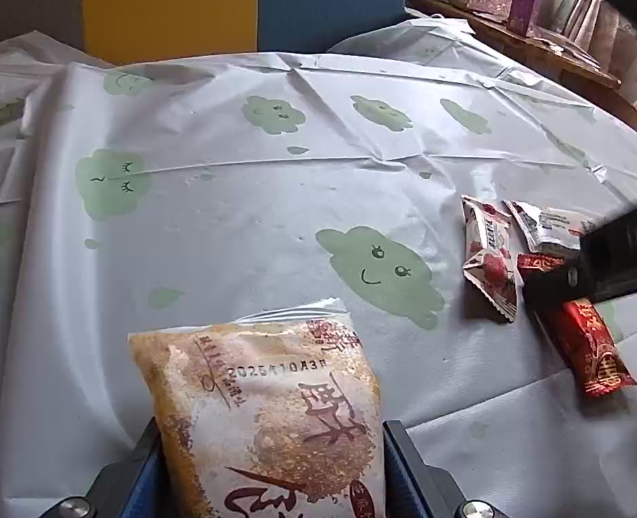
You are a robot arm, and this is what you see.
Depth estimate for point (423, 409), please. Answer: Somewhere near 13.2 centimetres.
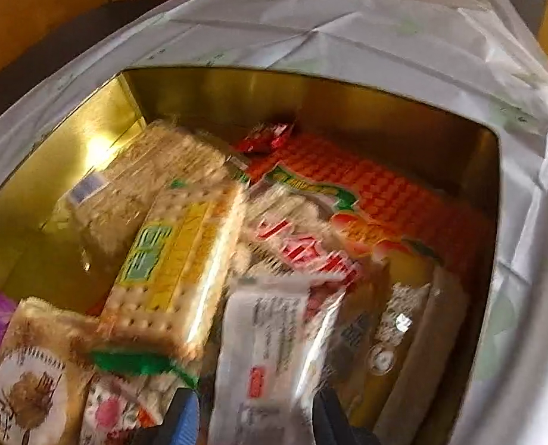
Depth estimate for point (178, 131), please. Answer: Somewhere near 23.3 centimetres.
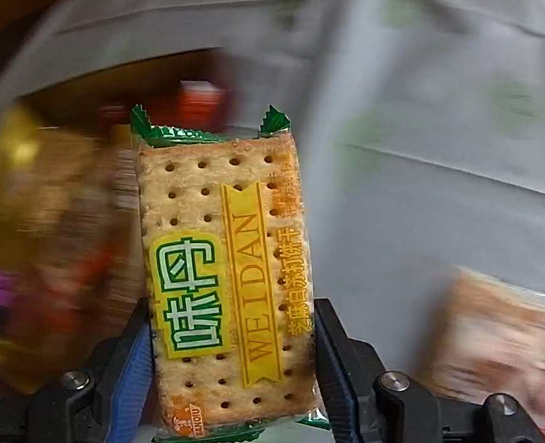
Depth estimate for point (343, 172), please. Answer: Somewhere near 25.5 centimetres.
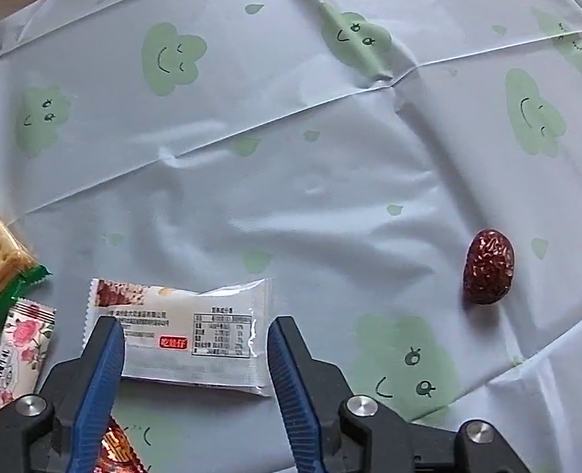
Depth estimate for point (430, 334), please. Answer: Somewhere near 17.3 centimetres.
